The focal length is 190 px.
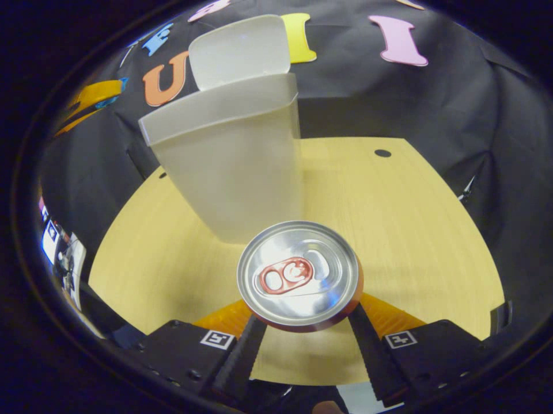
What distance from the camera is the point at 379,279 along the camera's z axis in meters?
0.224

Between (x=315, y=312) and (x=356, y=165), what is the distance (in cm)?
46.8

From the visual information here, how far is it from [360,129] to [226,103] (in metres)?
0.573

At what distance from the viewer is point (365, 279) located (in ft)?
0.763

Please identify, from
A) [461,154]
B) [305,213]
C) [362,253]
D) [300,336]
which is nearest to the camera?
[300,336]

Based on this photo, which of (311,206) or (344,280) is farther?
(311,206)

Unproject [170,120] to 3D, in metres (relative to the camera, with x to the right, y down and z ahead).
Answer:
(-0.125, -0.108, 0.157)

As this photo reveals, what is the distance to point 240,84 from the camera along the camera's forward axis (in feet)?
0.436

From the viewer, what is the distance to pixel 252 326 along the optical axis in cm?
8.8

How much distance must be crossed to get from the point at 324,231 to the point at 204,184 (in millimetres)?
189

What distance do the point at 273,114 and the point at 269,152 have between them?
48 millimetres

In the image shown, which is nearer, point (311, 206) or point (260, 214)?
point (260, 214)

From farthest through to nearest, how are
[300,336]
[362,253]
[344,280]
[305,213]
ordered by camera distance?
[305,213] → [362,253] → [300,336] → [344,280]

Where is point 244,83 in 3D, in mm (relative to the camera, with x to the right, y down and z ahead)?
(-37, -130, 133)

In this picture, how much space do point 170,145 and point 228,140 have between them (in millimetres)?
80

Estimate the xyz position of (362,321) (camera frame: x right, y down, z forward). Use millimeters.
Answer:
(48, 79, 81)

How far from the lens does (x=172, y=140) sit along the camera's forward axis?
17.9cm

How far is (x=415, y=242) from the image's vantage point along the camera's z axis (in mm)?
247

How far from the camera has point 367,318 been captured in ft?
0.268

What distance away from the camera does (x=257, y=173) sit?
0.217 meters

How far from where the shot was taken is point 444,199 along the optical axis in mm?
292

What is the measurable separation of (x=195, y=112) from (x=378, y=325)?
24.8 centimetres
